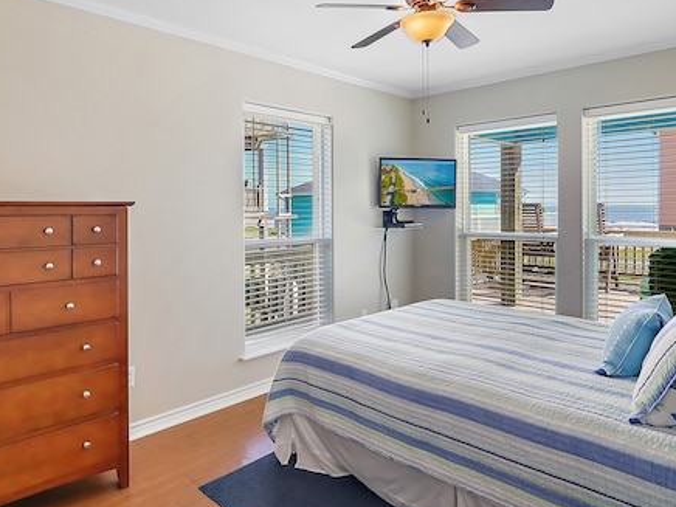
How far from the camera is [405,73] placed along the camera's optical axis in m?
4.27

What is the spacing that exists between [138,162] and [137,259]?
0.59 metres

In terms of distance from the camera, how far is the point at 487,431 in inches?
77.0

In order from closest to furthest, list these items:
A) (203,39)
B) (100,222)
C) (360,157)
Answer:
(100,222), (203,39), (360,157)

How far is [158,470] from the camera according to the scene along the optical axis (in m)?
2.64

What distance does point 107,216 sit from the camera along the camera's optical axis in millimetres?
2310

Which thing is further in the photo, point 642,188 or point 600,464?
point 642,188

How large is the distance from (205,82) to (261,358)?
6.74 ft

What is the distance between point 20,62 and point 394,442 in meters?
2.62

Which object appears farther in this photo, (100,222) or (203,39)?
(203,39)

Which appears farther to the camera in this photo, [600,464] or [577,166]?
[577,166]

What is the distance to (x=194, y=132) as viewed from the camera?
3192 millimetres

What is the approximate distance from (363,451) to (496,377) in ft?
2.52

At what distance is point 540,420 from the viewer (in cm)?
186

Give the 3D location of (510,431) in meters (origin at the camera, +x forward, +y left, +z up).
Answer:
(1.90, -0.63, -0.66)

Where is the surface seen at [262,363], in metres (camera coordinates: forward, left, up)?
(3.80, 0.59, -0.84)

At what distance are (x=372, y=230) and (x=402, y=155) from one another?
87 centimetres

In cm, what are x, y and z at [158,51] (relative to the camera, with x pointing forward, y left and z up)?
(297, 112, 126)

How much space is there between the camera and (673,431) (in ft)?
5.61

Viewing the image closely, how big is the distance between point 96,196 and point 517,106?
11.4 ft

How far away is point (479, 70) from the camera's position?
13.8 ft

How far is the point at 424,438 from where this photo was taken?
6.99 feet

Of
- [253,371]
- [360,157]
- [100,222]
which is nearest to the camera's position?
[100,222]
